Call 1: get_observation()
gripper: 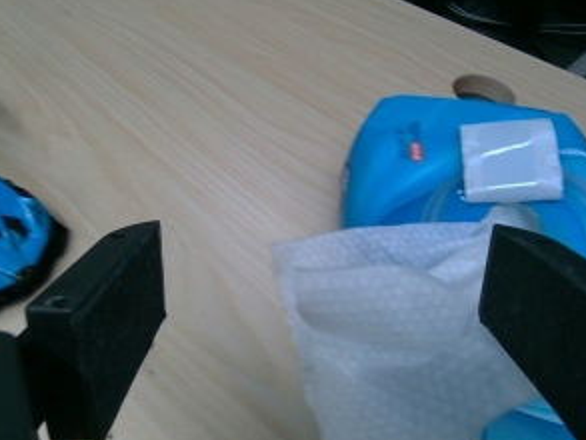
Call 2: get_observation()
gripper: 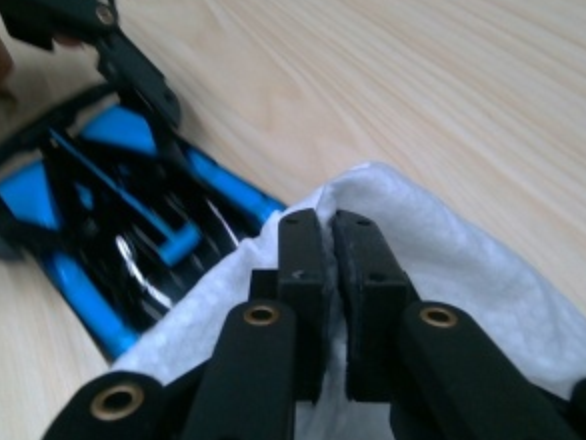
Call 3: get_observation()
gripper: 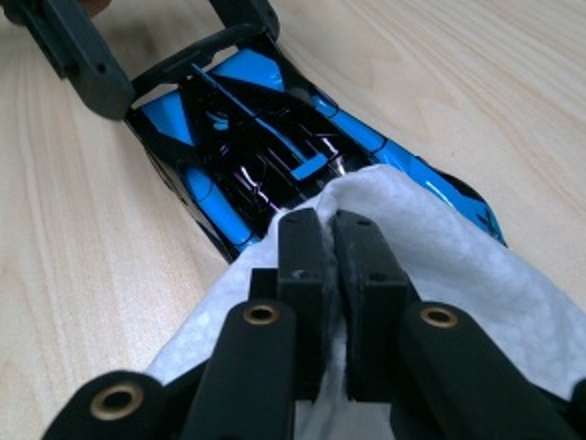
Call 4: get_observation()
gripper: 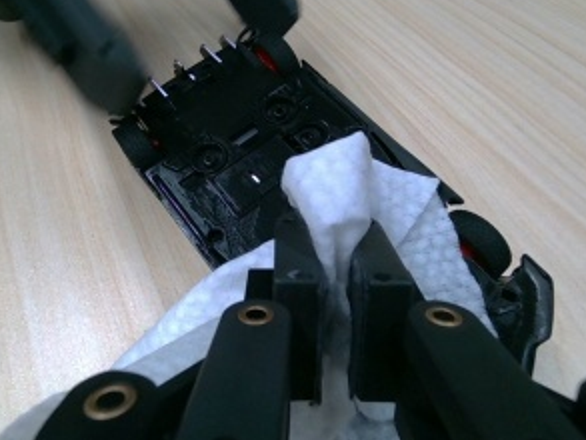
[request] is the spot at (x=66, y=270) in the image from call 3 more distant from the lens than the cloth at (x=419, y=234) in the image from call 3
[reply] Yes.
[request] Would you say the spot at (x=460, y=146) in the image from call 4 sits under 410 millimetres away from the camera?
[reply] Yes.
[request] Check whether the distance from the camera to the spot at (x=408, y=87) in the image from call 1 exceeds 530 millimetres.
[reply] No.
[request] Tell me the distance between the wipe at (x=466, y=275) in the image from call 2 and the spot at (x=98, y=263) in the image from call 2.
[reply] ~103 millimetres.
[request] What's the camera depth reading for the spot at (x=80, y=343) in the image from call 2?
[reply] ~136 millimetres.
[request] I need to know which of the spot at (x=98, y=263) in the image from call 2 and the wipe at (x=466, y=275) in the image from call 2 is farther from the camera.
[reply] The spot at (x=98, y=263) in the image from call 2.
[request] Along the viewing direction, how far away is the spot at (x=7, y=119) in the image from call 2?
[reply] ~209 millimetres.
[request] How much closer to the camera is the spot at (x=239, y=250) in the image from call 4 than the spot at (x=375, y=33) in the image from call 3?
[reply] 99 millimetres.
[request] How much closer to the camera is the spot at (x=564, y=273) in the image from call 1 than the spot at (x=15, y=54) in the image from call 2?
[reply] 169 millimetres.
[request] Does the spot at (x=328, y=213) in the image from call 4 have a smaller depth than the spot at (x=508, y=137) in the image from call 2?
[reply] Yes.
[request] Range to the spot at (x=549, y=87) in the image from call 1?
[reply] ~357 millimetres.
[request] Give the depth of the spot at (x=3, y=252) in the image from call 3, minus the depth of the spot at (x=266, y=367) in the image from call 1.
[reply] -38 millimetres.
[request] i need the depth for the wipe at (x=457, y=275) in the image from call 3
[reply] ~100 millimetres.
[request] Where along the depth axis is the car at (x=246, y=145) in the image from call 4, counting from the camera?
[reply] ~149 millimetres.
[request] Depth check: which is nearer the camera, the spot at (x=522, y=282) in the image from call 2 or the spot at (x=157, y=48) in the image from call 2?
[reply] The spot at (x=522, y=282) in the image from call 2.
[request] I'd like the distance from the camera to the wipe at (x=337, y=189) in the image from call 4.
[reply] ~91 millimetres.
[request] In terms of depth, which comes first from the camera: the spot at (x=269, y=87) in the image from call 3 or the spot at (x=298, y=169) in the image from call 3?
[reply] The spot at (x=298, y=169) in the image from call 3.
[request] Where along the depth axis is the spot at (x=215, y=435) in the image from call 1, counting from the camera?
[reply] ~182 millimetres.
